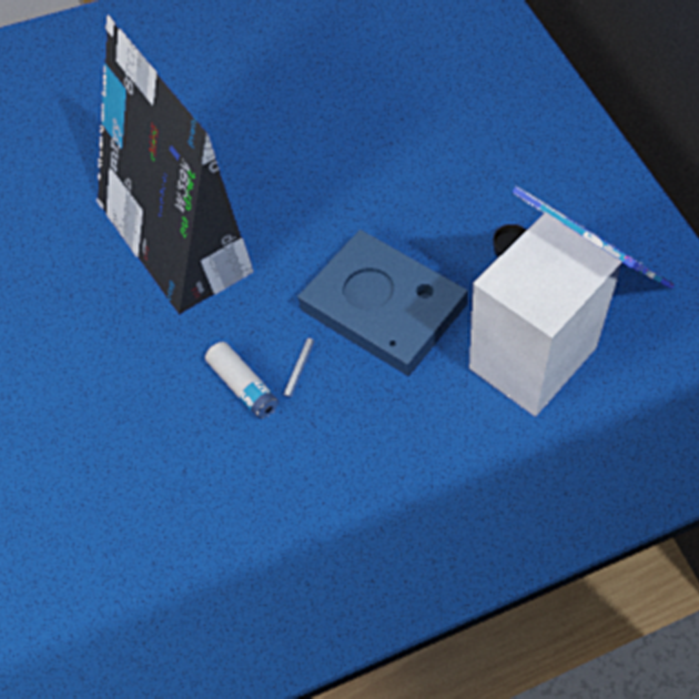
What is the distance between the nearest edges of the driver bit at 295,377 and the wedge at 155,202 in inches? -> about 3 in
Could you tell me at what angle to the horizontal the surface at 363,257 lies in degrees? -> about 0°
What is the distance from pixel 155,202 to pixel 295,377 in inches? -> about 7 in
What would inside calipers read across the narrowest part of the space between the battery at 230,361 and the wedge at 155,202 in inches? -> about 2 in
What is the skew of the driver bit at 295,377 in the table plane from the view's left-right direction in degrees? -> about 71°
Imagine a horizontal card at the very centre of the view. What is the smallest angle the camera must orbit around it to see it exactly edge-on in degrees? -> about 59°
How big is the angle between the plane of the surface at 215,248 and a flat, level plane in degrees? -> about 90°
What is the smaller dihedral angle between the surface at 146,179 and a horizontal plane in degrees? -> about 67°
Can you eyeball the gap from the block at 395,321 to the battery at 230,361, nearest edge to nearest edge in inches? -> about 3 in
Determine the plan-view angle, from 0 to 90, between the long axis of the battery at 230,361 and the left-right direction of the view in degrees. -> about 51°
